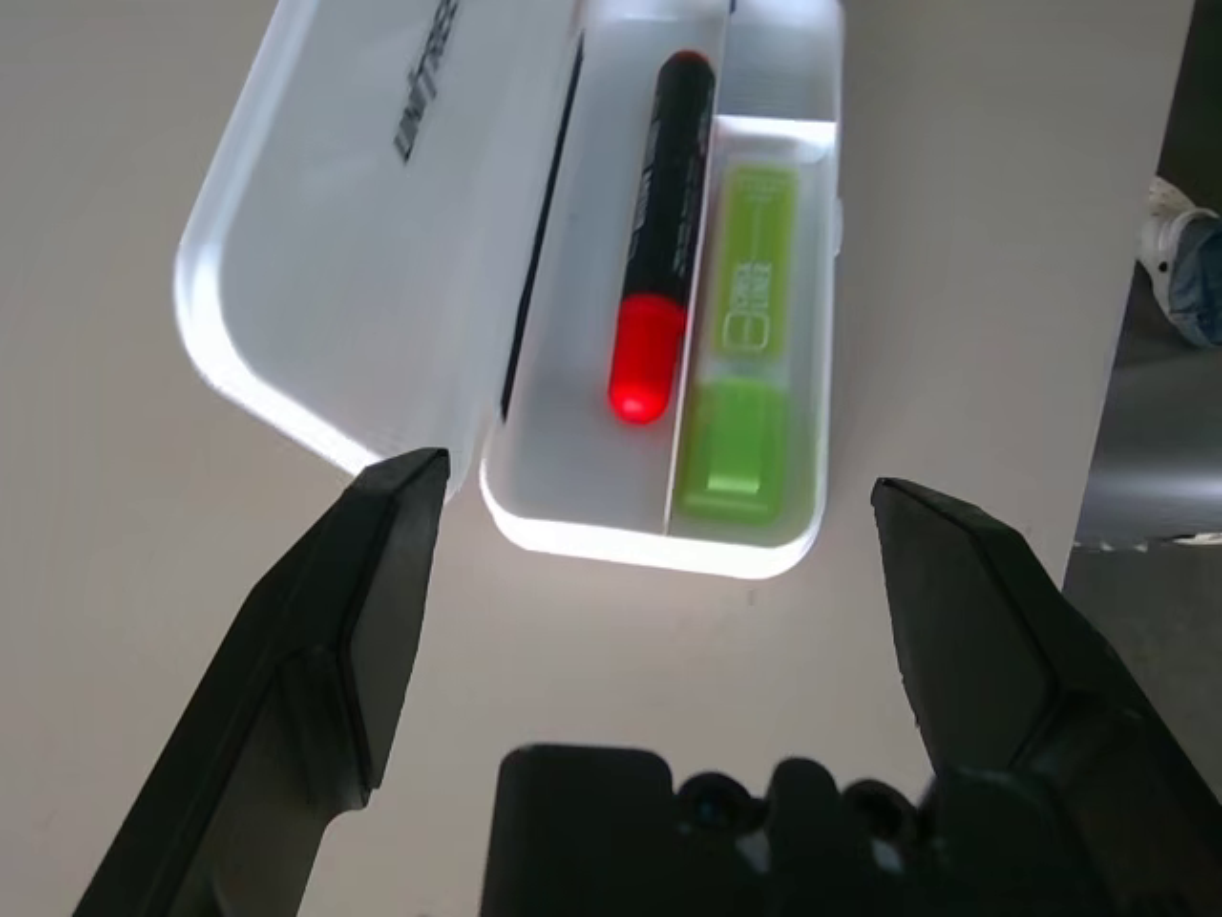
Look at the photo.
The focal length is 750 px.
How far off is the highlighter from the marker? Use a full sentence.

The direct distance between the marker and the highlighter works out to 36 millimetres.

What's the minimum gripper opening that fits around the marker? Use a full sentence.

The real width of the marker is roughly 18 millimetres.

